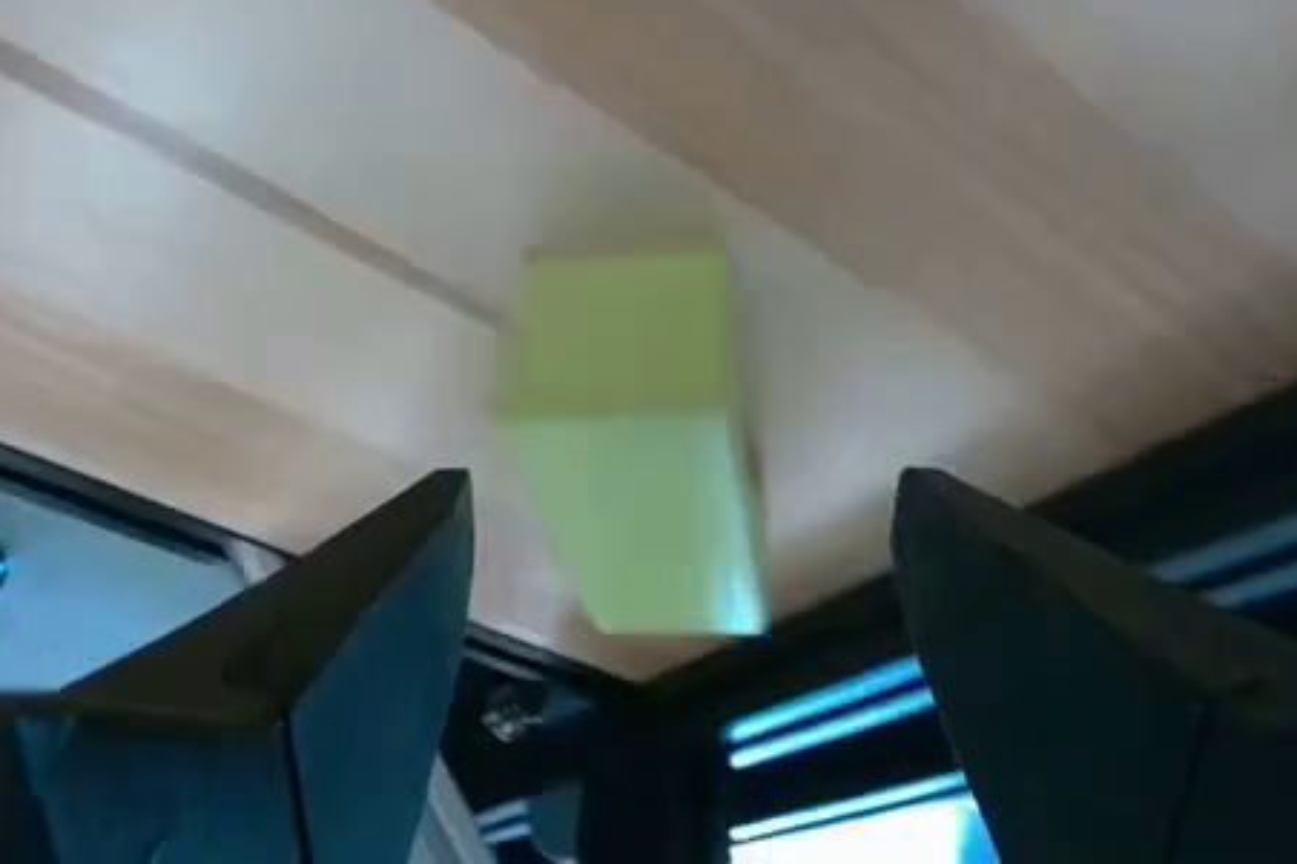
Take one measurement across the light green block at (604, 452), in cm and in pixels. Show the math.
Physical size ~ 3.0 cm
Opposite edges: (519, 463), (741, 435)
Size in pixels = sqrt((741 - 519)**2 + (463 - 435)**2) = 224 px
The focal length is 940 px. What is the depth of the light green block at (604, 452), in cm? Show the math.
Depth = focal length * physical size / size in pixels = 940 * 3.0 / 224 = 12.6 cm
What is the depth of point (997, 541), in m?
0.084
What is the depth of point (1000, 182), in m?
0.121
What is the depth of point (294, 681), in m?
0.062
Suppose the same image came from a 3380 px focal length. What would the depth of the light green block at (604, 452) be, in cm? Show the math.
Depth = focal length * physical size / size in pixels = 3380 * 3.0 / 224 = 45.3 cm
